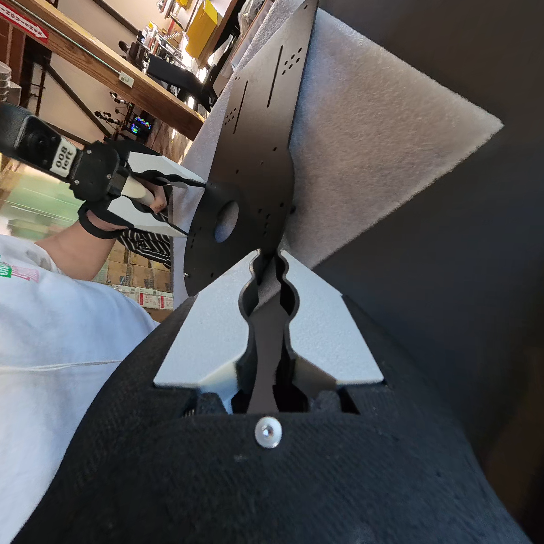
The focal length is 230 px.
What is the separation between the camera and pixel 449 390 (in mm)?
84

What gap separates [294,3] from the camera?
22.5cm

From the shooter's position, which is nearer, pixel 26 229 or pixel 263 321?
pixel 263 321

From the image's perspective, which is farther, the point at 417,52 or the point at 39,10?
the point at 39,10

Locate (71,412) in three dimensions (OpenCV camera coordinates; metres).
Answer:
(-0.170, 0.119, 0.198)

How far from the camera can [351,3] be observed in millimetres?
169

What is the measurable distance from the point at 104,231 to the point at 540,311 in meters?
0.449

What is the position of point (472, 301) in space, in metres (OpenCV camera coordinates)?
(0.073, 0.011, 0.085)

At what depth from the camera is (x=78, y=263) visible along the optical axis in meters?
0.372

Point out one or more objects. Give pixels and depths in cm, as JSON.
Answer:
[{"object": "yellow box", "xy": [202, 26], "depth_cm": 159.1}, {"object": "black-and-white striped cloth", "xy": [145, 242], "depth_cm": 149.4}, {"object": "red sign", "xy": [22, 22], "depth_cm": 199.4}, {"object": "long wooden shelf board", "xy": [115, 75], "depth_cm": 241.3}]

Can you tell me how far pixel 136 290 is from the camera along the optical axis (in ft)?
8.665

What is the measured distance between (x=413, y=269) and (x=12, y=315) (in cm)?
32.4

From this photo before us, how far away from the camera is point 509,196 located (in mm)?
84

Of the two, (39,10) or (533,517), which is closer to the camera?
(533,517)

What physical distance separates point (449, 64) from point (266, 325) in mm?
168

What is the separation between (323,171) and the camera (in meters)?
0.148

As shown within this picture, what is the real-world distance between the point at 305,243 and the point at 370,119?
78 millimetres

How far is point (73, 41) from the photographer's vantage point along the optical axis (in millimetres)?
2160
